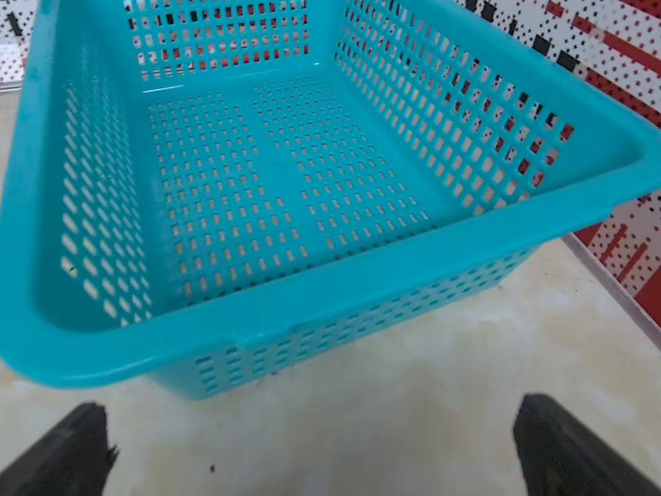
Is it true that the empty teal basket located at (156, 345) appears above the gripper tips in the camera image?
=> Yes.
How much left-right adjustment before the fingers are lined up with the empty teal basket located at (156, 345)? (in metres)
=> The sideways correction needed to align the end effector with the empty teal basket located at (156, 345) is 0.041 metres left.
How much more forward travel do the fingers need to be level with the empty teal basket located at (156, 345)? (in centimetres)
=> The axial distance from the jaws to the empty teal basket located at (156, 345) is 2.4 centimetres.
